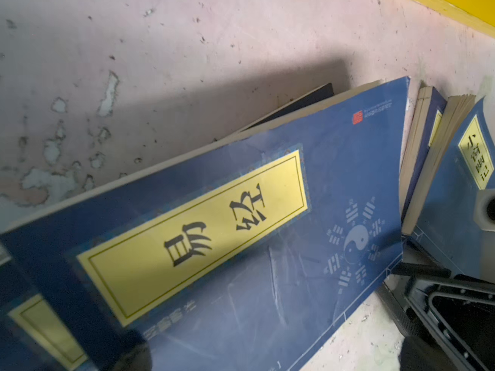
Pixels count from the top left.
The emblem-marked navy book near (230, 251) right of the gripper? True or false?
false
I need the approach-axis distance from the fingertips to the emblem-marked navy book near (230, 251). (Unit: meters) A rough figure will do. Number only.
0.03
